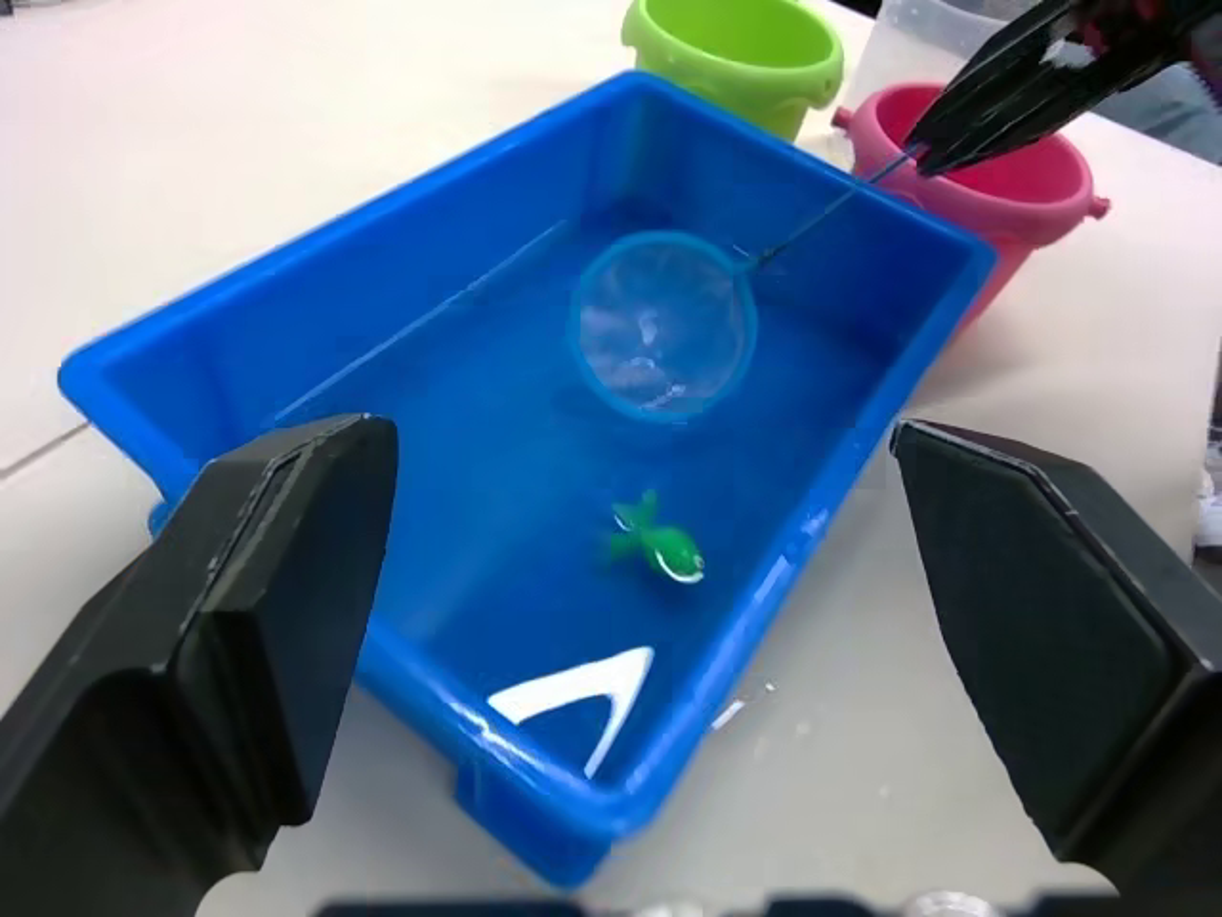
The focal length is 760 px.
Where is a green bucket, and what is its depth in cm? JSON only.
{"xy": [787, 77], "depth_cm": 37.2}
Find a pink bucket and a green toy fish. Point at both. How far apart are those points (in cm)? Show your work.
Pink bucket: pixel (995, 209), depth: about 31.2 cm
Green toy fish: pixel (669, 545), depth: about 25.3 cm
Gap across the image: about 19.4 cm
Depth gap = 31.2 - 25.3 = 5.9 cm
Total distance = sqrt(gap across the image^2 + depth gap^2) = sqrt(19.4^2 + 5.9^2) = 20.3 cm
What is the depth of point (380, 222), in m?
0.261
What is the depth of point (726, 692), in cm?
17.9
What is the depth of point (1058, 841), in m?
0.068
